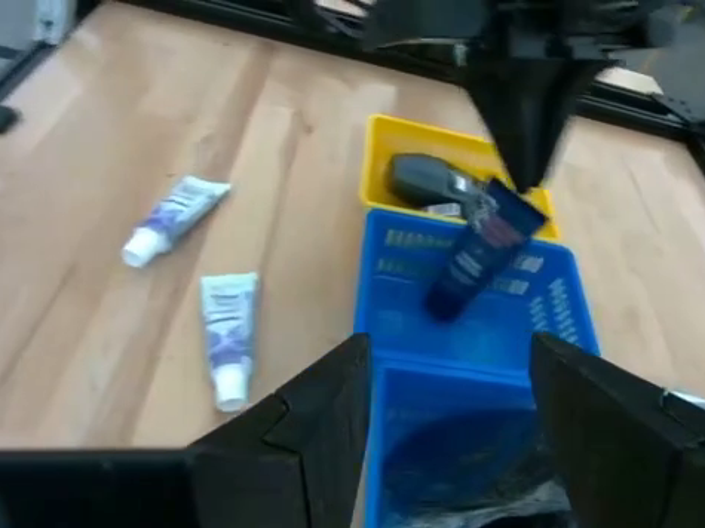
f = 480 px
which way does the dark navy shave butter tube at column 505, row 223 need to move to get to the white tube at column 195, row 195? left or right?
Left

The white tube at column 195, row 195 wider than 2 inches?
No

